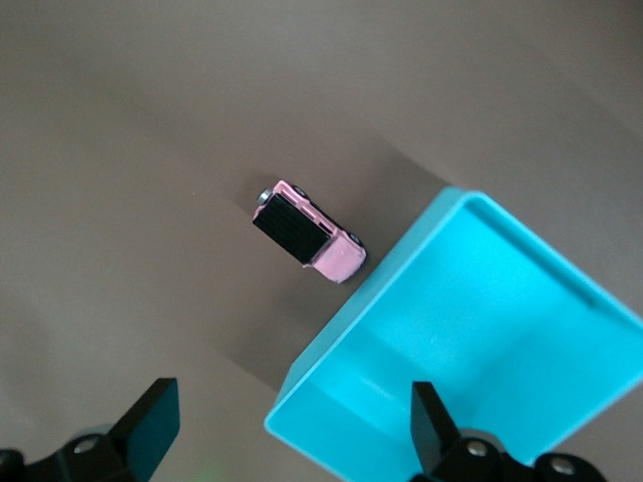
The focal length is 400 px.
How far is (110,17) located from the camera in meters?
0.403

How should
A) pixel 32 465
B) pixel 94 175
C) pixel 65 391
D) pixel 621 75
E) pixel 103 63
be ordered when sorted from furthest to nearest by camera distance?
pixel 65 391
pixel 94 175
pixel 103 63
pixel 621 75
pixel 32 465

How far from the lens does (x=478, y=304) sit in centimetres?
45.0

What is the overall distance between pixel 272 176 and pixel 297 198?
0.047 m

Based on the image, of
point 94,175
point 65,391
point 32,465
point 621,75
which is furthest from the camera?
point 65,391

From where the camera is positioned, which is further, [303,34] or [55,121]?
[55,121]

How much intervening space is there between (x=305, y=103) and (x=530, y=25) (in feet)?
0.738

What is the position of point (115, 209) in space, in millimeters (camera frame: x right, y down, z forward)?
(-240, -36, 463)

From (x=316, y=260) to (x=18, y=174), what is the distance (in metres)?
0.363

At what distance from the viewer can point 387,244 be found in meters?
0.442

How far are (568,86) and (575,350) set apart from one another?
27.0 centimetres

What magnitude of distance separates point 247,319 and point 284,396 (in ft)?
0.394

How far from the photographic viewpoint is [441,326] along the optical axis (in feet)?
1.516

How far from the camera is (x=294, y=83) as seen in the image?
405 millimetres

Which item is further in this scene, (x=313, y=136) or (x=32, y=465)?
(x=313, y=136)

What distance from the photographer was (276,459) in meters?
0.546

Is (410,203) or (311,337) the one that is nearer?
(410,203)

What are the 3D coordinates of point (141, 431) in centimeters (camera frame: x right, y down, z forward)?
(-5.5, 5.8, 11.9)

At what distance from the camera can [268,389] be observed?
512mm

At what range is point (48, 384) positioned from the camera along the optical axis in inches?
21.54

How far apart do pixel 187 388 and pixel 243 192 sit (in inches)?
10.99

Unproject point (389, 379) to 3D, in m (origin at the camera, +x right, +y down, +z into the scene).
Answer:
(0.084, 0.173, 0.489)

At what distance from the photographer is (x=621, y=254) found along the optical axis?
0.421m
